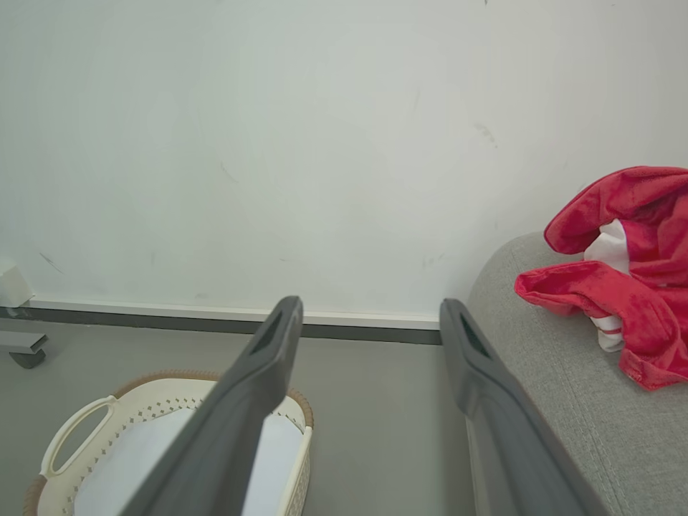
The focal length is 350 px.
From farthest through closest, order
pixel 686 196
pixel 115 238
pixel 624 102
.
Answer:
1. pixel 115 238
2. pixel 624 102
3. pixel 686 196

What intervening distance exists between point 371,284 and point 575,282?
45.2 centimetres

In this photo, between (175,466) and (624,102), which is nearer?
(175,466)

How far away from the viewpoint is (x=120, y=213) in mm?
705

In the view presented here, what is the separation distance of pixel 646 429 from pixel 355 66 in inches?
20.56

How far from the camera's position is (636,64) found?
1.415 ft

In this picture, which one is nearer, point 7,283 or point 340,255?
point 340,255

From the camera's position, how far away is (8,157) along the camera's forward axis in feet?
2.258

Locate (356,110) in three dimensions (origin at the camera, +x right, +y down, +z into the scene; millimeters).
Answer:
(18, -220, 535)

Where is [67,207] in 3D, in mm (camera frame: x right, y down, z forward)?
(-544, -98, 721)

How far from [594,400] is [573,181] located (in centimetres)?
41.3

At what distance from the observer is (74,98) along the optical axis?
0.609 m

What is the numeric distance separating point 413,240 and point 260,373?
0.562 metres

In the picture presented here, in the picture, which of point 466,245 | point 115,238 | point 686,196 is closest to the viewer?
point 686,196

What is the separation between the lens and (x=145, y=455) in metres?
0.480

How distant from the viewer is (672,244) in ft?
0.686

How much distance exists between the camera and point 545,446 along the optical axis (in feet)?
0.183

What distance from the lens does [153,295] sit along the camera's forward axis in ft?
2.613

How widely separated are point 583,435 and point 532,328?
11.4 cm

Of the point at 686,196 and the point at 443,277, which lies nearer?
the point at 686,196

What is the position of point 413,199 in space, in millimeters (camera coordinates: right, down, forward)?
(114, -98, 584)

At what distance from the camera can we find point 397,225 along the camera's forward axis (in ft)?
2.007

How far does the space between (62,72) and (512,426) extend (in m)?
0.786
